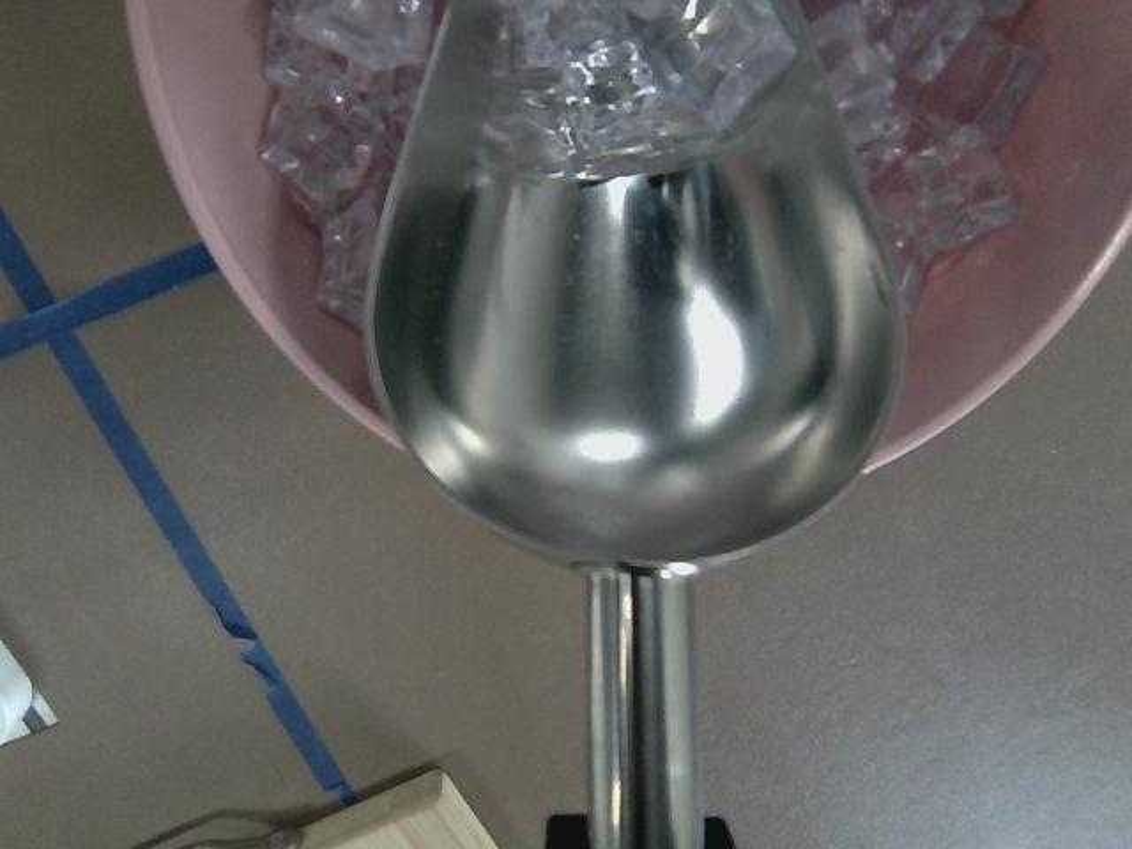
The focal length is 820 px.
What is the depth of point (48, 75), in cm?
23.4
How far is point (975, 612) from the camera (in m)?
0.308
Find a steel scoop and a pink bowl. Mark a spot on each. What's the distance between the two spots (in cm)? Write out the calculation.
Steel scoop: pixel (642, 370), depth ≈ 14.5 cm
Pink bowl: pixel (993, 305), depth ≈ 18.7 cm
Offset across the image ≈ 8.6 cm
Depth offset = 18.7 − 14.5 = 4.2 cm
Straight-line distance = √(offset across the image² + depth offset²) = √(8.6² + 4.2²) = 9.6 cm
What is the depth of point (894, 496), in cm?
29.0
